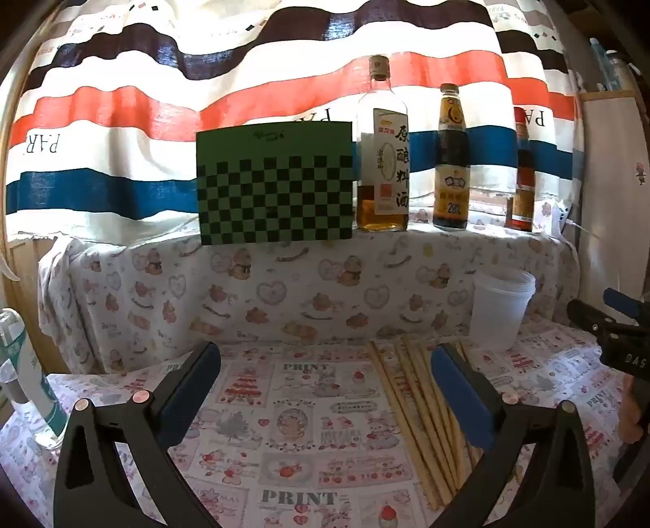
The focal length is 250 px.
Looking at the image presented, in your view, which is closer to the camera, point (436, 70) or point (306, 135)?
point (306, 135)

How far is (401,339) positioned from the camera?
1.074 ft

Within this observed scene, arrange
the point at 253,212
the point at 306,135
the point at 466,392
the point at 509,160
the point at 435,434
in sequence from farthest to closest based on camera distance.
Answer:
the point at 509,160, the point at 253,212, the point at 306,135, the point at 435,434, the point at 466,392

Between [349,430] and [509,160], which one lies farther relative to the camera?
[509,160]

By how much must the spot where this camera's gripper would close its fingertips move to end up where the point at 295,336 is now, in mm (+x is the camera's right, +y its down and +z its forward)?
(-38, 52, 194)

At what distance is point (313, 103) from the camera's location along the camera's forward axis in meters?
0.323

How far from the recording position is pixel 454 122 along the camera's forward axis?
11.52 inches

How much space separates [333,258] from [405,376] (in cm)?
16.2

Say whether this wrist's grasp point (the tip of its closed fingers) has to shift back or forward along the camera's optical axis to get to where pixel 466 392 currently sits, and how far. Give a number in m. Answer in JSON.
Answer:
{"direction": "back", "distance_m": 0.062}

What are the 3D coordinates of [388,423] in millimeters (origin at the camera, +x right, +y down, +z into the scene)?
(59, 138, 192)

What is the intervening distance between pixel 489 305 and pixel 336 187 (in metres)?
0.244

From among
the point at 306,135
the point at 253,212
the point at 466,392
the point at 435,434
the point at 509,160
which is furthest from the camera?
the point at 509,160

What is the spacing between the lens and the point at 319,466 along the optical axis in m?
0.150

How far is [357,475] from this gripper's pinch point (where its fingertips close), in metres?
0.122

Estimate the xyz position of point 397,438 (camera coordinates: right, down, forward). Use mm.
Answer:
(63, 143, 174)

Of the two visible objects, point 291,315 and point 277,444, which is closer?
point 277,444

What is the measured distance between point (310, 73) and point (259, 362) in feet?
1.374

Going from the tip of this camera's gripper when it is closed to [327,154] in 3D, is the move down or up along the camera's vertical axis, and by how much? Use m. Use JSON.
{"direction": "up", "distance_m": 0.156}

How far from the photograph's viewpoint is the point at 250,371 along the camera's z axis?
268 mm

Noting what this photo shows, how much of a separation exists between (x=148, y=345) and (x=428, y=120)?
0.566 m

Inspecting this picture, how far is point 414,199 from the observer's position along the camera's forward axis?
1.209ft

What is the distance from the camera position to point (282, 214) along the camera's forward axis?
259mm

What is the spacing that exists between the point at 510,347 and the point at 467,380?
12.20 inches

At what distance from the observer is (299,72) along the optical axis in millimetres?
284

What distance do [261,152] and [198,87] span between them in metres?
0.217

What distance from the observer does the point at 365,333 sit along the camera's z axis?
33.1 centimetres

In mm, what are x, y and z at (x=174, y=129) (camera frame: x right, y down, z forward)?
(-217, -207, 273)
